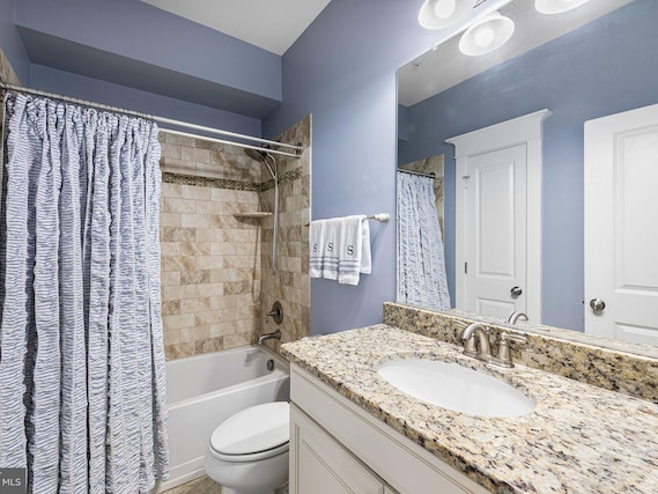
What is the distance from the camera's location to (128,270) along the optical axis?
4.64 ft

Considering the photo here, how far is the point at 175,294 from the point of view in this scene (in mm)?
2160

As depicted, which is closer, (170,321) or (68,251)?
(68,251)

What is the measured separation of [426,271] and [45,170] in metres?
1.67

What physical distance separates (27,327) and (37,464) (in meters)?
0.56

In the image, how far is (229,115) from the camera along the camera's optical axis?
242 centimetres

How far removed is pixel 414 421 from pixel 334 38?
1887mm

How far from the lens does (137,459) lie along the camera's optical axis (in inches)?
55.0

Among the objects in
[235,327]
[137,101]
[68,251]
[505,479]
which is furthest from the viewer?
[235,327]

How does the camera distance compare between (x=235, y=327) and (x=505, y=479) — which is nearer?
(x=505, y=479)

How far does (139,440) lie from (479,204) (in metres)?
1.84

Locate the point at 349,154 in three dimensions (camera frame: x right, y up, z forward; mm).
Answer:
(107, 498, 1628)

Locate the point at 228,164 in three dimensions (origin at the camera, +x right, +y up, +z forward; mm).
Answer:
(-820, 664, 2399)

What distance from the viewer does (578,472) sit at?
0.48 m

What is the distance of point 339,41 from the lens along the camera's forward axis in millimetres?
1679

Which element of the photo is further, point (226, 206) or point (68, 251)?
point (226, 206)

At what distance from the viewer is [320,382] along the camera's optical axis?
0.88 meters

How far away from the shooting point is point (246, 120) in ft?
8.27

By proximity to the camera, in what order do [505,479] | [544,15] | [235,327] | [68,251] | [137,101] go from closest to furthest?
[505,479], [544,15], [68,251], [137,101], [235,327]

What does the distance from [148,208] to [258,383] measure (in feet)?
3.91

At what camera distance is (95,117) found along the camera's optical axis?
1.37m

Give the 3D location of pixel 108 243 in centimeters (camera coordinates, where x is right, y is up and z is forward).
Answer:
(-103, 2, 135)

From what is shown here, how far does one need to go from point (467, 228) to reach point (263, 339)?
1.68 meters
